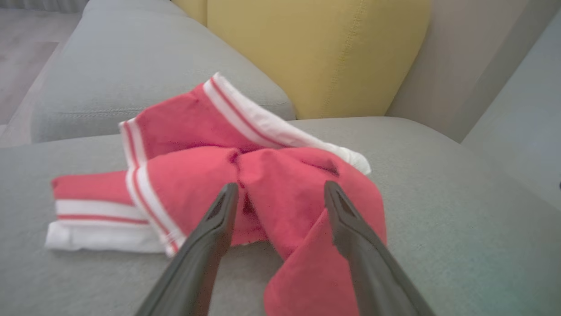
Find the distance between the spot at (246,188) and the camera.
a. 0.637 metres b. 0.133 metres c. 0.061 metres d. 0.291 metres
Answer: b
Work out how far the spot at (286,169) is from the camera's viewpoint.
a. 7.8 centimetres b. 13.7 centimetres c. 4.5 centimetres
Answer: b
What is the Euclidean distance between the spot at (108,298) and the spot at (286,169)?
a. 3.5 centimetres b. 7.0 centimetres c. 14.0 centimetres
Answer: c
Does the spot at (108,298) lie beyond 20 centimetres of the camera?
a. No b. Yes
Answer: a
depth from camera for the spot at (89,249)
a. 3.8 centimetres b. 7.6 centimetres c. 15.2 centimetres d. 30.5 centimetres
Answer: c
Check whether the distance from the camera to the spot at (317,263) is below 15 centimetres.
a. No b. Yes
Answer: b
